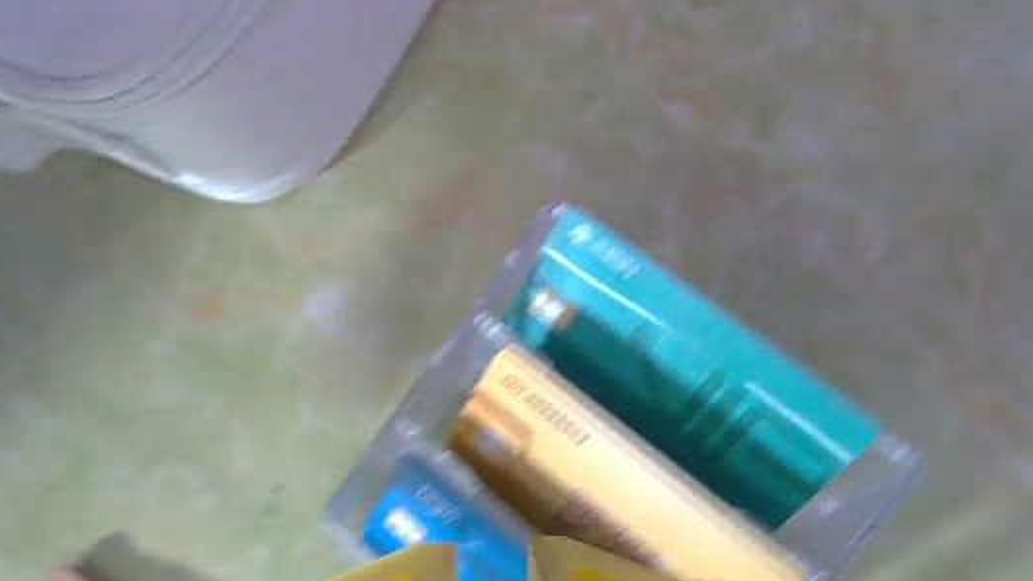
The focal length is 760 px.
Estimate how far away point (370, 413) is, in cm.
24.7
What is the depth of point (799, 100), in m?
0.251
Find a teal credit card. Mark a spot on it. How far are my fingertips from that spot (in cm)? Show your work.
Where the fingertips would meet: at (493, 577), depth: about 9.3 cm
Teal credit card: at (705, 390), depth: about 17.9 cm
Ahead = object depth - fingertip depth = 17.9 - 9.3 = 8.6 cm
Right of the fingertips: about 5.2 cm
Down from the fingertips: about -1.0 cm
Distance = sqrt(ahead^2 + right^2 + down^2) = sqrt(8.6^2 + 5.2^2 + (-1.0)^2) = 10.1 cm
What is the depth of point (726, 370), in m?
0.176
